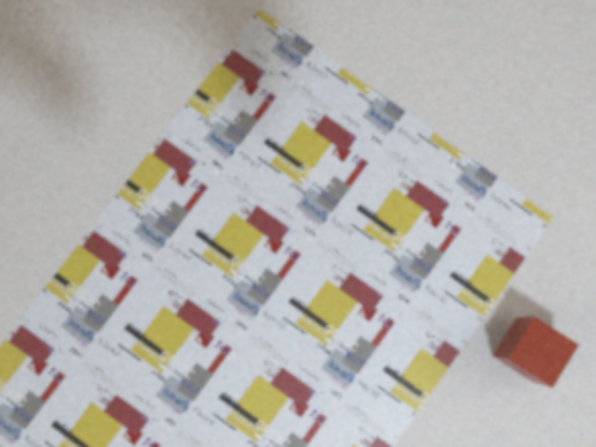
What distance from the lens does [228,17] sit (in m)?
0.441

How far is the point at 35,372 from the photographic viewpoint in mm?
417

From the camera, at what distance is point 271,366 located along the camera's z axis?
0.412 m

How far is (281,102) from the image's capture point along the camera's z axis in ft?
1.419

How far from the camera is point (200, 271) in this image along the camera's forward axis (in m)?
0.421

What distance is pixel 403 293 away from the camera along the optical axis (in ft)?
1.360

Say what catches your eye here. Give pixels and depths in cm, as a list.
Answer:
- block (535, 350): 37.0 cm
